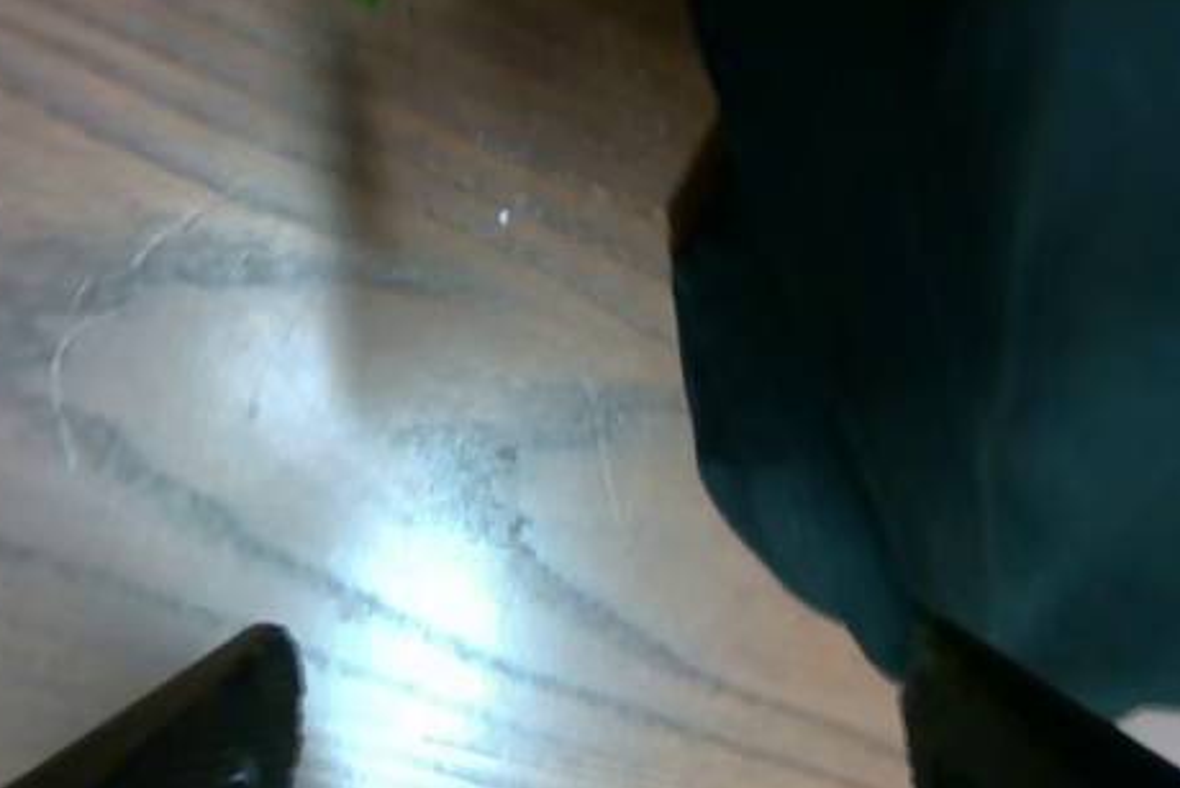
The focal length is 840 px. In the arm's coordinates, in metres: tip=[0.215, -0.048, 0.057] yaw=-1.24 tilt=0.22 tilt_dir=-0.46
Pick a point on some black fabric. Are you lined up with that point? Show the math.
Black fabric: at (1035, 268)
Spot straight below the gripper: (521, 434)
Gap right in the picture ≈ 0.084 m
Gap up in the picture ≈ 0.037 m
Picture right, in the arm's axes = (cos(yaw), sin(yaw)) = (cos(-1.24), sin(-1.24)) = (0.325, -0.946)
Picture up, in the arm's axes = (-sin(yaw), cos(yaw)) = (0.946, 0.325)
Move = gap right * picture right + gap up * picture up = 0.084 * (0.325, -0.946) + 0.037 * (0.946, 0.325) = (0.062, -0.067) m
Goal = tip + move = (0.215, -0.048) + (0.062, -0.067) = (0.277, -0.115) m
Length of the move = sqrt(0.062^2 + (-0.067)^2) = 0.091 m
Lined up (within 0.02 m)? 0.091 >= 0.02, so no
